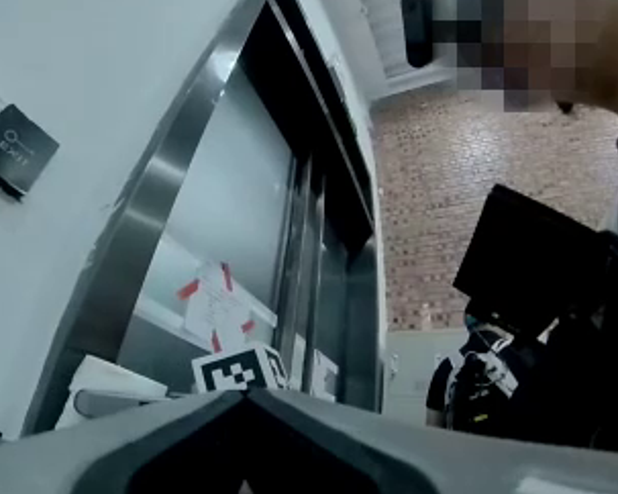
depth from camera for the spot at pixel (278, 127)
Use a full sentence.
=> Relative to the camera, the spot at pixel (278, 127) sits at a depth of 1.63 m.
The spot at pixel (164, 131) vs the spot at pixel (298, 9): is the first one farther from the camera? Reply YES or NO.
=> NO
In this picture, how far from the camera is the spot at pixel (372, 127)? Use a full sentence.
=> The spot at pixel (372, 127) sits 4.49 m from the camera.
